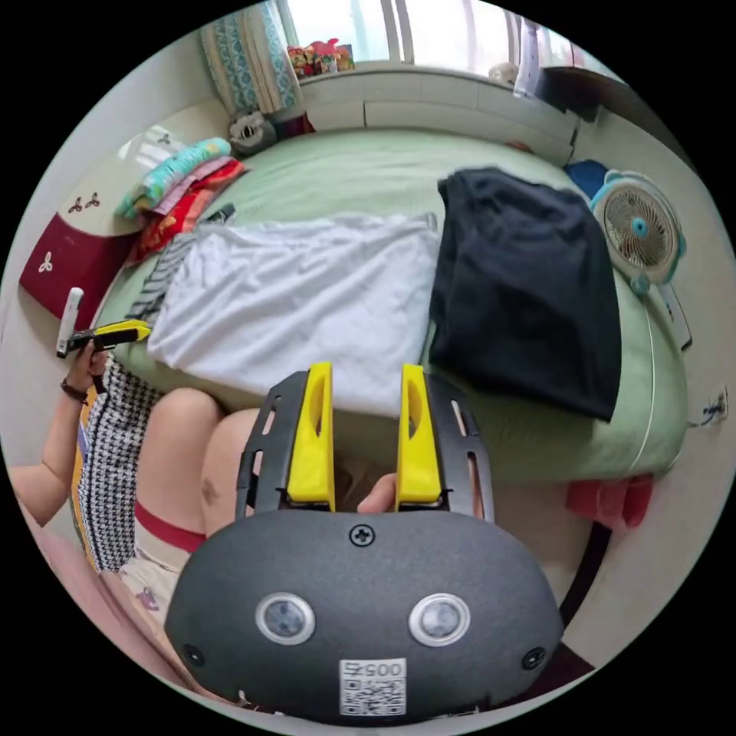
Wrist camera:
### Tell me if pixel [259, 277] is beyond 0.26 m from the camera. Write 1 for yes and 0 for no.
1

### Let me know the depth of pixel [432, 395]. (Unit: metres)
The depth is 0.092 m.

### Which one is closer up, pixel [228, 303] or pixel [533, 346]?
Pixel [533, 346] is nearer.

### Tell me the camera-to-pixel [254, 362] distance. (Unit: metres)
Close to 0.274 m.

